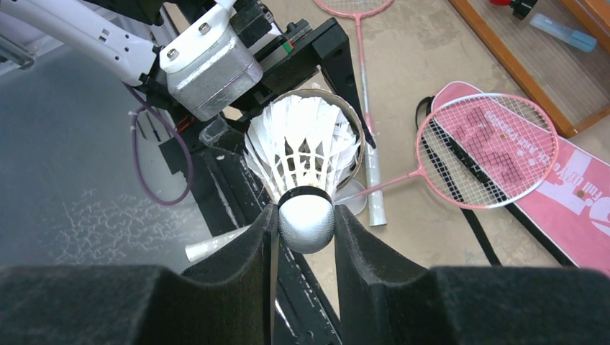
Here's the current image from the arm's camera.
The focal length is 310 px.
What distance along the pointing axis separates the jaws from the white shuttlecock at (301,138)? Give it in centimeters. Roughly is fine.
4

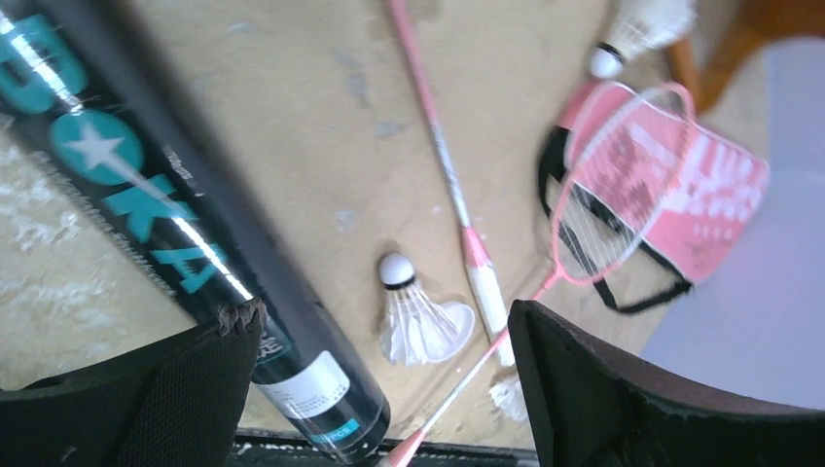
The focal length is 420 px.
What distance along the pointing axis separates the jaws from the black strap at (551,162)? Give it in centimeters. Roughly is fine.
23

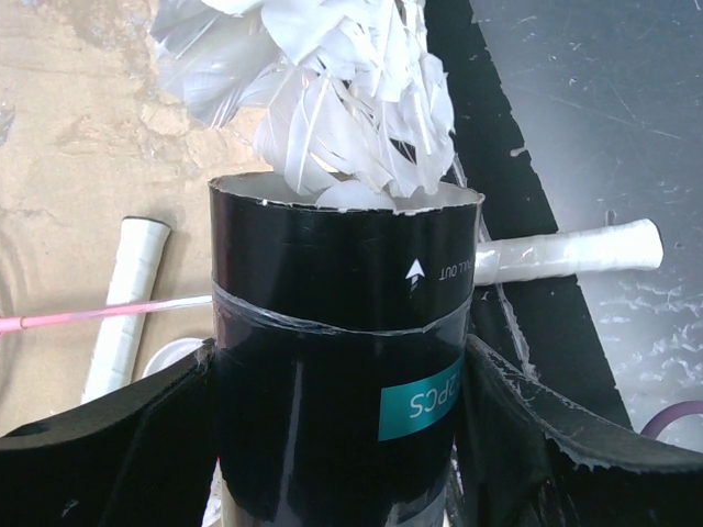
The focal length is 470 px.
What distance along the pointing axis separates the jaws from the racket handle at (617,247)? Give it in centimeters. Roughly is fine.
11

